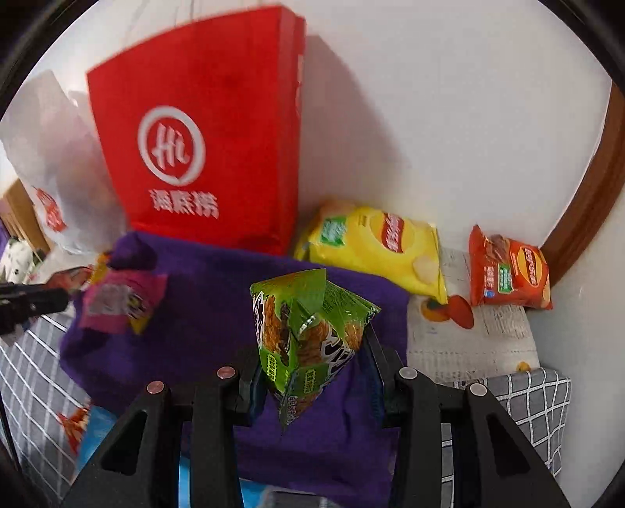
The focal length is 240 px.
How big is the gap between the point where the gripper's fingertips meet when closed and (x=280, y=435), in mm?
109

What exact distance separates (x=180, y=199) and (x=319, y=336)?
23.0cm

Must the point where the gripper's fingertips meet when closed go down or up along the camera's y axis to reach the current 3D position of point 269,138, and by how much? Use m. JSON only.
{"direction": "up", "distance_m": 0.134}

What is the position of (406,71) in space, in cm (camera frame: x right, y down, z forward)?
(9.6, -20.8, 18.2)

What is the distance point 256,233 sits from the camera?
239 mm

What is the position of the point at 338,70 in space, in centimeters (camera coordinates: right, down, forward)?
(2.3, -20.9, 19.6)

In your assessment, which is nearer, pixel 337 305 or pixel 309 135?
pixel 337 305

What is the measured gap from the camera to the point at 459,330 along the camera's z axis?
251mm

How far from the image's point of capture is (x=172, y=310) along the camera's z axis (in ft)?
0.753

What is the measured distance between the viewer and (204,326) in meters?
0.223

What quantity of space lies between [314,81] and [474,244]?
0.308 meters

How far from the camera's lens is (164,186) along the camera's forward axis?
0.695ft

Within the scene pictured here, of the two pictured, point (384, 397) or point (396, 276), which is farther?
point (396, 276)

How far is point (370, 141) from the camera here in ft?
0.841

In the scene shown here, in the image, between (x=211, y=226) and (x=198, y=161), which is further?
(x=211, y=226)

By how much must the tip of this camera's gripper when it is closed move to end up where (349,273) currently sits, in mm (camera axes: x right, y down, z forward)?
(32, -28, 121)

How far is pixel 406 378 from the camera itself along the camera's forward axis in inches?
2.78

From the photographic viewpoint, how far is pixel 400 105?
0.216 meters

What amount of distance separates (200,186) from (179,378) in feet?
0.611

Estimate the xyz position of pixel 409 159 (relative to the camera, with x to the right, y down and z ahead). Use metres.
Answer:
(0.116, -0.133, 0.265)

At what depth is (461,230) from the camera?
329 mm

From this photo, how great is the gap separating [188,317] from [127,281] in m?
0.077

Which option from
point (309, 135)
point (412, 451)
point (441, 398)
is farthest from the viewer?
point (309, 135)

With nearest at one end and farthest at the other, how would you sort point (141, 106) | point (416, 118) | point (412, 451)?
1. point (412, 451)
2. point (141, 106)
3. point (416, 118)

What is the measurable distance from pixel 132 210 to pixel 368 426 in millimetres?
354

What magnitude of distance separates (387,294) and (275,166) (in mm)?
162

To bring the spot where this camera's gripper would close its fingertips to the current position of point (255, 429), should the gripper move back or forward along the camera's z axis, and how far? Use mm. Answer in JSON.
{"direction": "forward", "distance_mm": 35}
